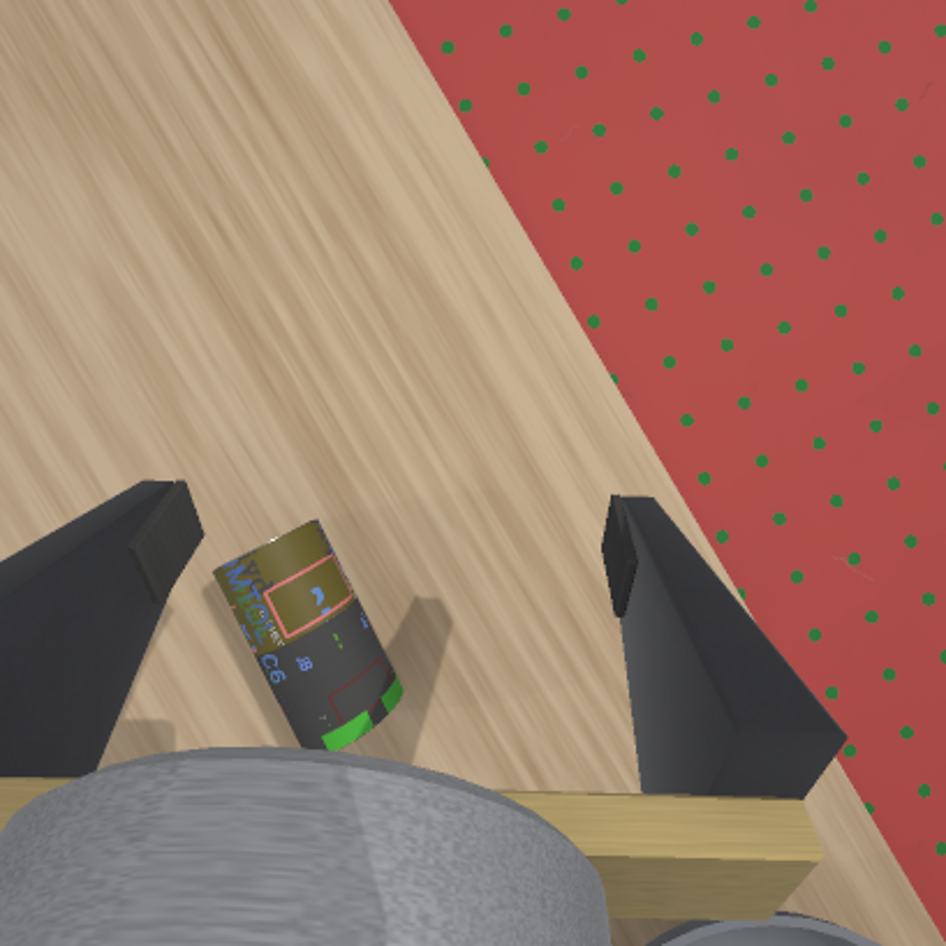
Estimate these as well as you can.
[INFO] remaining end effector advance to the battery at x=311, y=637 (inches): 0.6
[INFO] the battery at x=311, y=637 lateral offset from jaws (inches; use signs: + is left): 1.3
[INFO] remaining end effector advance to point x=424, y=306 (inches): 3.9
